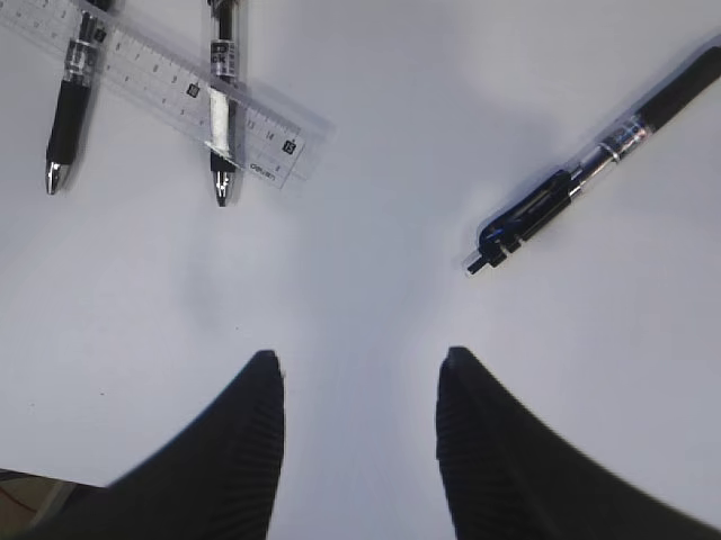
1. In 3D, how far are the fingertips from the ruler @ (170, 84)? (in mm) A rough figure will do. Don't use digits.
one hundred eighty millimetres
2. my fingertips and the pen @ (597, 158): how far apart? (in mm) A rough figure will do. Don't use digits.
one hundred sixty millimetres
